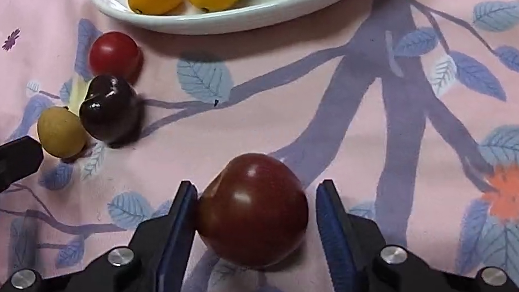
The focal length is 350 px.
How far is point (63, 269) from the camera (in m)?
0.133
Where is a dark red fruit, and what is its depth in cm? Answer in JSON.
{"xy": [254, 214], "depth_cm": 10.6}
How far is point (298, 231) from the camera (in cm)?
11.2
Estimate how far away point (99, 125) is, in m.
0.152
